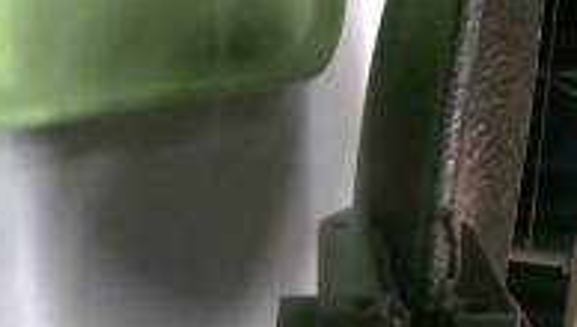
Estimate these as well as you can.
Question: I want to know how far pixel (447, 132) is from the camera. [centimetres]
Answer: 8.8

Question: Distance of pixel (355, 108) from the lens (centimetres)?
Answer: 30.8

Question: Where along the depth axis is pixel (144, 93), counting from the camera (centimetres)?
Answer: 17.2

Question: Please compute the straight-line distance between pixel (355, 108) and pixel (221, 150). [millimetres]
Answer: 114

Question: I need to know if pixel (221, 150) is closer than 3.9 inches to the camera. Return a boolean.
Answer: false

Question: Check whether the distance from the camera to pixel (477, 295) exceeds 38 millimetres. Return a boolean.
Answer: true

